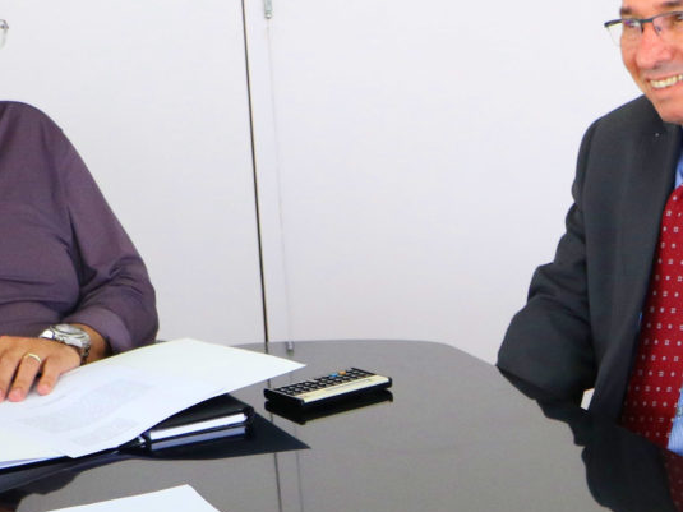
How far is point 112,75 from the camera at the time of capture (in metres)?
3.04

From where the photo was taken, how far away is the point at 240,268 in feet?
10.6

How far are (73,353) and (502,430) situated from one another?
2.16ft

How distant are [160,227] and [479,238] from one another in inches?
33.9

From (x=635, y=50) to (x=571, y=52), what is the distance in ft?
4.77

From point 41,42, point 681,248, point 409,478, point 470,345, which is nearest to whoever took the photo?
point 409,478

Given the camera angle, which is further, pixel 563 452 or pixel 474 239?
pixel 474 239

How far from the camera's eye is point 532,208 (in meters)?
3.50

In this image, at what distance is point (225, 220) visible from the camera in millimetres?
3212

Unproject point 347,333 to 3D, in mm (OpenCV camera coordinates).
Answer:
(16, 200, 3362)

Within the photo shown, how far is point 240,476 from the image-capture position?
1395mm

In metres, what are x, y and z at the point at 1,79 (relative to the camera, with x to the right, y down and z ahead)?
(-0.78, -0.40, 2.95)

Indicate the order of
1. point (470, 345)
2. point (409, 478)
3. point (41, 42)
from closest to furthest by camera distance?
point (409, 478), point (41, 42), point (470, 345)

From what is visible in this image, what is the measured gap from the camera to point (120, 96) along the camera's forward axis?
3057mm

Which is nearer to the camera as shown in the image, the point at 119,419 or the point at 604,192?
the point at 119,419

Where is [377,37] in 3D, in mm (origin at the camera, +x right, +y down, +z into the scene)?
(90, -552, 3274)

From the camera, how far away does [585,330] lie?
2.06m

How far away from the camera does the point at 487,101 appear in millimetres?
3402

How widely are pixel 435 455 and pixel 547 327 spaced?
650 mm

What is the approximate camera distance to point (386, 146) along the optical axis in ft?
10.9

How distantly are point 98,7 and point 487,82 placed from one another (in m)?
1.03

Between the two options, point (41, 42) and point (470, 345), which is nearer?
point (41, 42)

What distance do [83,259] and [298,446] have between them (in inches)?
36.6
